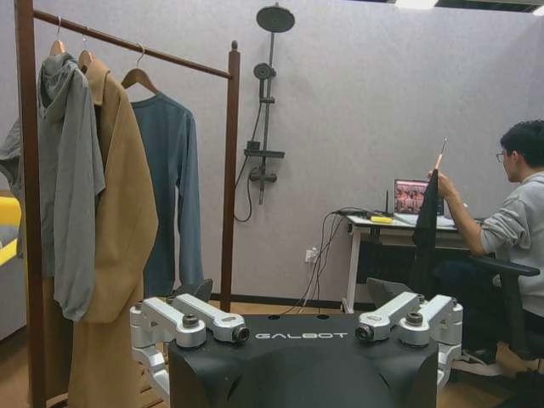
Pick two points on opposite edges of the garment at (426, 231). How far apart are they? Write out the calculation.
Actual size ≈ 8.0 cm
Edges: (414, 231), (435, 232)
Size in the image = √((435 - 414)² + (232 - 231)²) = 21 px
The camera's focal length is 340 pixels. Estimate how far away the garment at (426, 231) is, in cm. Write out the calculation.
Depth = focal length × actual size / size in the image = 340 × 8.0 / 21 = 129.5 cm
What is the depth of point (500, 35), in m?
2.24
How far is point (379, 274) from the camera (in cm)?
217.2
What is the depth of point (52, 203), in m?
0.98
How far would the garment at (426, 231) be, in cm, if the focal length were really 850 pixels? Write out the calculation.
Depth = focal length × actual size / size in the image = 850 × 8.0 / 21 = 323.8 cm
